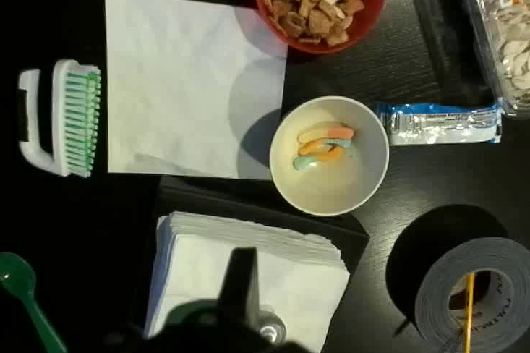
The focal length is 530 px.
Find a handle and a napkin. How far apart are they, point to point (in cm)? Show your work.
Handle: at (37, 156), depth ≈ 48.7 cm
Napkin: at (194, 51), depth ≈ 50.5 cm
Offset across the image ≈ 17.4 cm
Depth offset = 50.5 - 48.7 = 1.8 cm
Straight-line distance = √(offset across the image² + depth offset²) = √(17.4² + 1.8²) = 17.5 cm
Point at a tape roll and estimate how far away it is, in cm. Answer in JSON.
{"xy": [506, 308], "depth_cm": 62.1}
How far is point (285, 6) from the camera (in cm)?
47.6
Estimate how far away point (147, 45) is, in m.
0.50
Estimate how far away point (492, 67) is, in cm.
52.1
